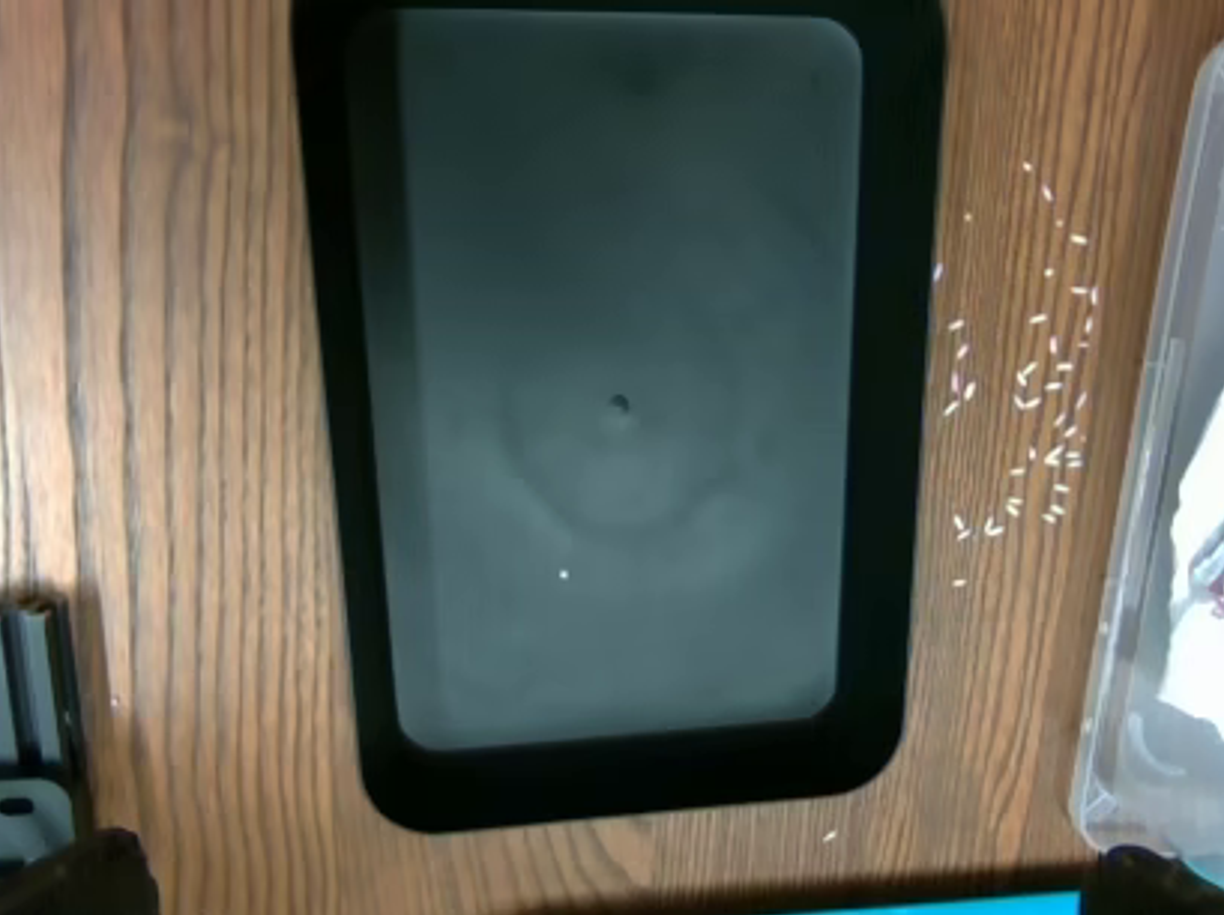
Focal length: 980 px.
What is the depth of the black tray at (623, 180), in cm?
34.2
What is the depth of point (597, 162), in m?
0.31
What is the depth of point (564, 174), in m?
0.31
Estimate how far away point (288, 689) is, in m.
0.34
